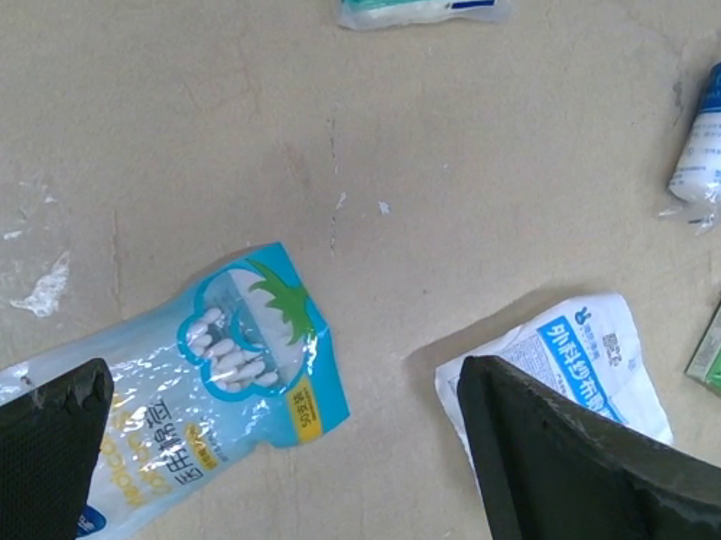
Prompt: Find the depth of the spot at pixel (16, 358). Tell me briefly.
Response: Approximately 9.9 inches.

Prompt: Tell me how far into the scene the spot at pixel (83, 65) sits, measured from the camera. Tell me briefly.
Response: Looks like 10.1 inches.

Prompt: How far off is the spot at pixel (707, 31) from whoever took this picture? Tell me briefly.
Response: 14.1 inches or so.

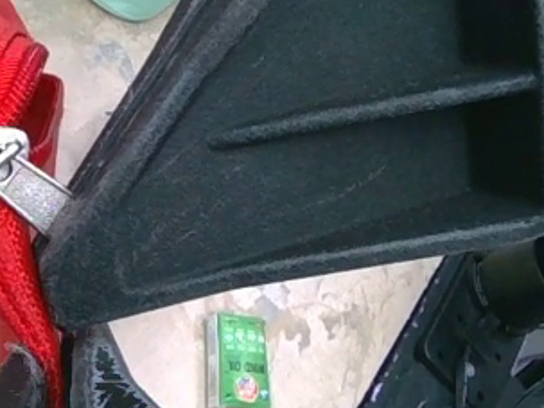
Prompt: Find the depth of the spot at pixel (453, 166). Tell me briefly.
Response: Approximately 5.3 inches.

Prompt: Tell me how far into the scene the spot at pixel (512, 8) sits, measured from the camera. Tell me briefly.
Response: Looks like 4.8 inches.

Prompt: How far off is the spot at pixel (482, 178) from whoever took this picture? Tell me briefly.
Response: 5.3 inches or so.

